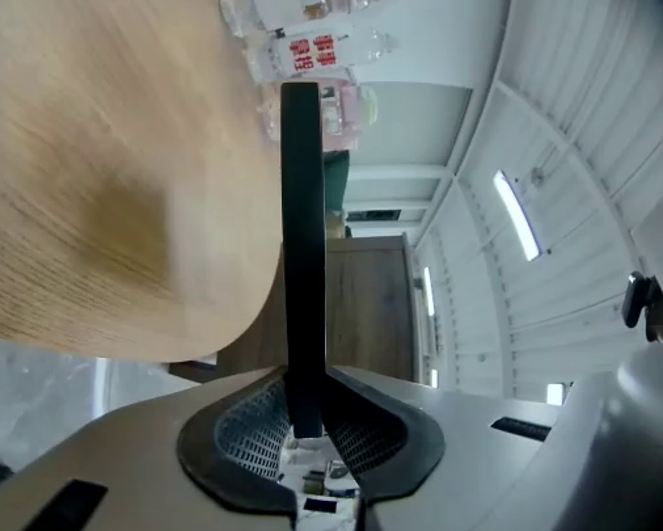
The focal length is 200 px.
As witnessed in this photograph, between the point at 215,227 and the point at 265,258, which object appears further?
the point at 265,258

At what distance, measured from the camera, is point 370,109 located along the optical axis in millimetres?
270

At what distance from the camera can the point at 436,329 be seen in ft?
13.452

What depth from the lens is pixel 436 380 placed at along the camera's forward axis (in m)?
3.622

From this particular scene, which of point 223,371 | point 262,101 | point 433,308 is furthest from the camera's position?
point 433,308

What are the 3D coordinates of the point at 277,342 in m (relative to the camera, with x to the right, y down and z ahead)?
(-0.140, 0.206, 0.486)

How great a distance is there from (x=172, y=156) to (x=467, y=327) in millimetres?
4009

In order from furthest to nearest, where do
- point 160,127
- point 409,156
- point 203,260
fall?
point 409,156
point 203,260
point 160,127

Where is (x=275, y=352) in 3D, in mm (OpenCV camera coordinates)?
(-142, 228, 476)

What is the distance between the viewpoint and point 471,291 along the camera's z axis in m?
3.050

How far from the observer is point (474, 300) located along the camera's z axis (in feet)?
9.252

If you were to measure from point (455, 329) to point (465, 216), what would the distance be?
204.9 cm

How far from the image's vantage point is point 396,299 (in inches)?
20.70

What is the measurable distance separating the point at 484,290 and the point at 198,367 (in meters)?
3.510

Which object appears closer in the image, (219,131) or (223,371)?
(219,131)

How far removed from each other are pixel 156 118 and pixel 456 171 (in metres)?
4.277

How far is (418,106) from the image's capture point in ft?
7.550

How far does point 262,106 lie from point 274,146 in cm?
8.6

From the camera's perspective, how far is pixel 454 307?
3.540 metres

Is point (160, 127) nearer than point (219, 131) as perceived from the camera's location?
Yes

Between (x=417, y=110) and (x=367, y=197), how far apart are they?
6.439ft

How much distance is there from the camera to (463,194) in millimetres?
3302

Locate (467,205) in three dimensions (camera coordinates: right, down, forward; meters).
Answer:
(2.511, -1.100, 3.290)
